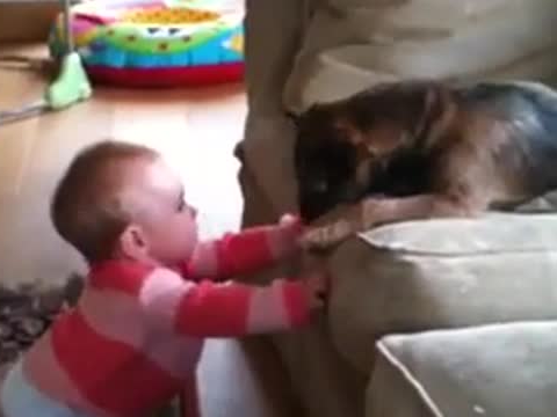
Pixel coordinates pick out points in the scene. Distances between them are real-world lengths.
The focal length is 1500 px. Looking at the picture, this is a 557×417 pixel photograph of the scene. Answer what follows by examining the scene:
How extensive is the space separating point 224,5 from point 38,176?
1.25 m

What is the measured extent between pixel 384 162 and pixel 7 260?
132 centimetres

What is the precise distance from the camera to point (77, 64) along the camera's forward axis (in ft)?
13.5

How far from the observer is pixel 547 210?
1649mm

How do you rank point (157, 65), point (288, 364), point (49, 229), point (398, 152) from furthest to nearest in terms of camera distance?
1. point (157, 65)
2. point (49, 229)
3. point (288, 364)
4. point (398, 152)

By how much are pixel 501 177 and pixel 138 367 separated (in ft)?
1.76

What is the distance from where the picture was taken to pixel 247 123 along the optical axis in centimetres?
254

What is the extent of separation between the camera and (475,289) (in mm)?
1439

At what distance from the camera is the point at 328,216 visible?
1.84m

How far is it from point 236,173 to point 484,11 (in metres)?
1.34

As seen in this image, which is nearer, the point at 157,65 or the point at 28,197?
the point at 28,197

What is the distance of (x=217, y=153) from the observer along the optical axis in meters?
3.64

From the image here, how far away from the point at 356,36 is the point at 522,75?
25 centimetres

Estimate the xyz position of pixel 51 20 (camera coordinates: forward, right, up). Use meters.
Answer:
(4.65, -0.70, 0.58)

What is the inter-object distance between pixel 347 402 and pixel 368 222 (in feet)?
0.71

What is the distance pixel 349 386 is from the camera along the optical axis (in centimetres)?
177

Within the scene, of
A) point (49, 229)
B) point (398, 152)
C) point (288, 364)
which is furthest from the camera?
point (49, 229)

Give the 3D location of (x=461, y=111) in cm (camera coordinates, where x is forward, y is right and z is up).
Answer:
(188, 23, 12)

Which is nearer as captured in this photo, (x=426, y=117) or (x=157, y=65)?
(x=426, y=117)

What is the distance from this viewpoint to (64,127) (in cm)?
382

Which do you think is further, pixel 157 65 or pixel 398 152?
pixel 157 65

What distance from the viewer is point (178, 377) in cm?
201

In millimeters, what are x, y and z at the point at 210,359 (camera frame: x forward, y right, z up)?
(2539, -115, -256)
